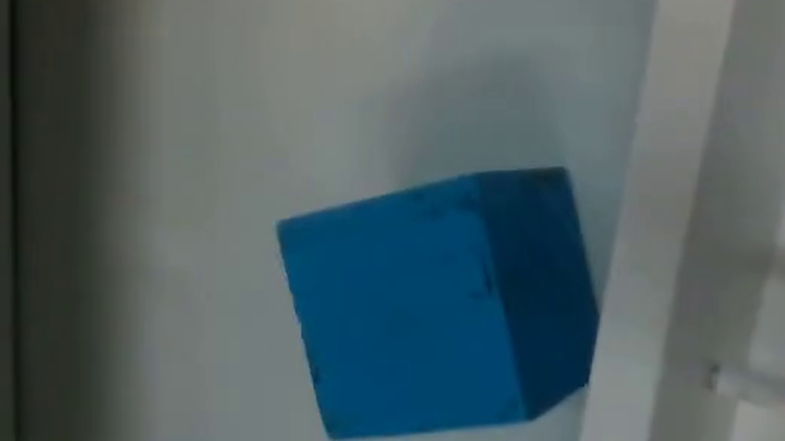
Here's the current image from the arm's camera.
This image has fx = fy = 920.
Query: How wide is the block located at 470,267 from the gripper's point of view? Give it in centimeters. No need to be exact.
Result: 7cm
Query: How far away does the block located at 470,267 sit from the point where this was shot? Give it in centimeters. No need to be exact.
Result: 18cm
